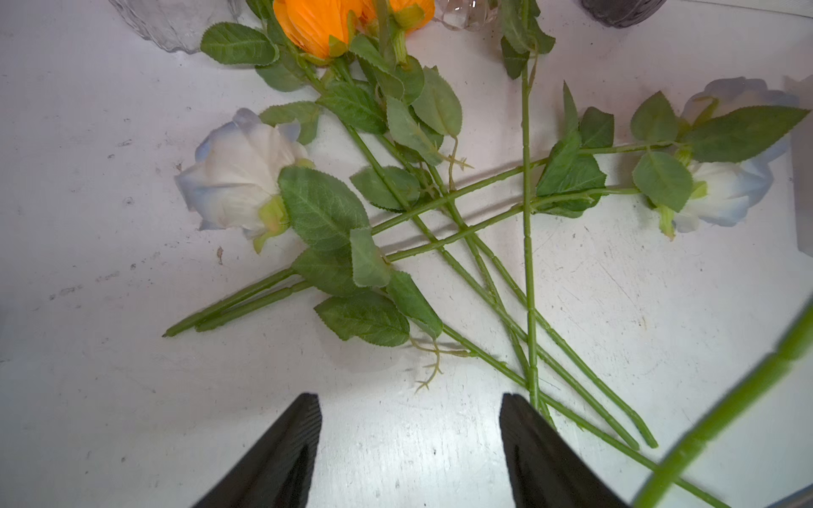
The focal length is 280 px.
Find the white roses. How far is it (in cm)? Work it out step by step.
Location: (240, 173)
Edges: (221, 229), (264, 123)
Size in pixels = √((264 - 221)² + (229 - 123)²) = 114 px
True size ≈ 5.6 cm
Depth = focal length · true size / size in pixels = 280 · 5.6 / 114 = 13.8 cm
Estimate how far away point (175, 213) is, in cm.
18.2
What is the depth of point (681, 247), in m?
0.260
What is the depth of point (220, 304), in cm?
17.3
